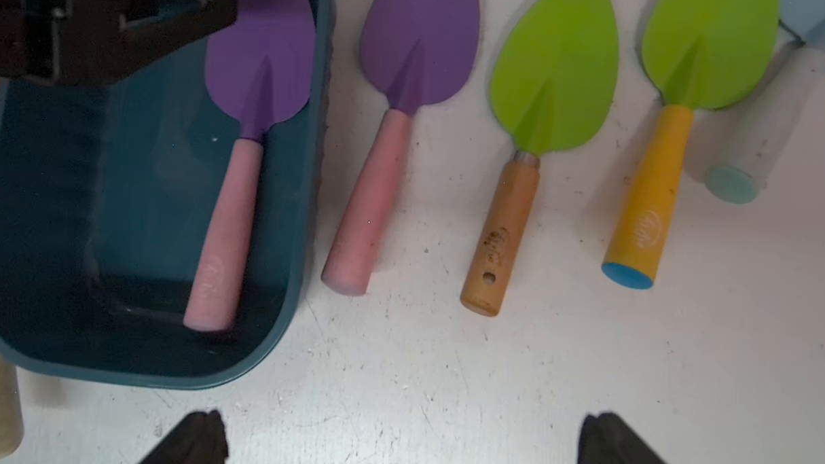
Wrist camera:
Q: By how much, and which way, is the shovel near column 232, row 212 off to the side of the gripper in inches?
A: left: 4.2 inches
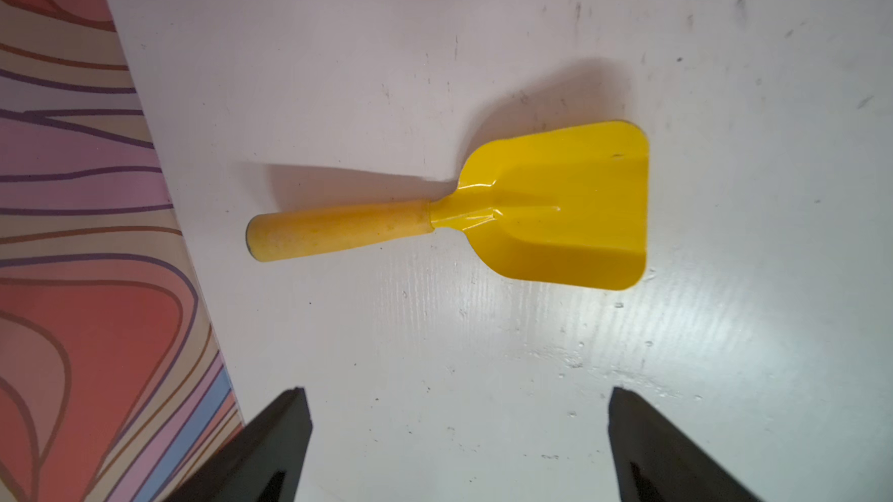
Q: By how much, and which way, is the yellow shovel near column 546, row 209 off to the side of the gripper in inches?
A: right: 1.7 inches
